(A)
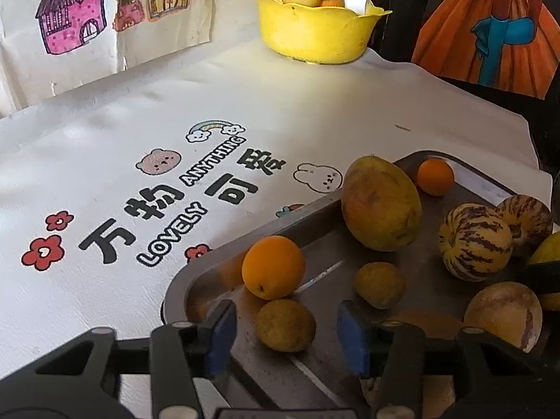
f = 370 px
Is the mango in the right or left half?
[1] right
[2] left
1
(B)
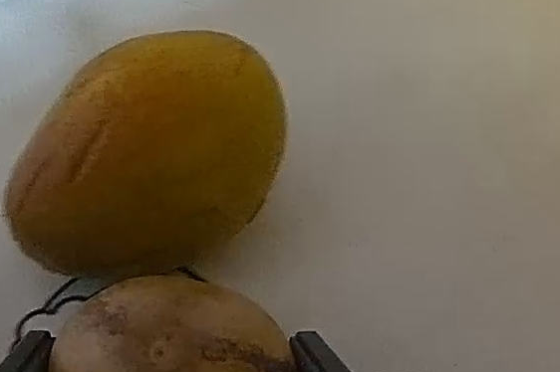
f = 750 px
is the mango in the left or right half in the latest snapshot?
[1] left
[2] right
1
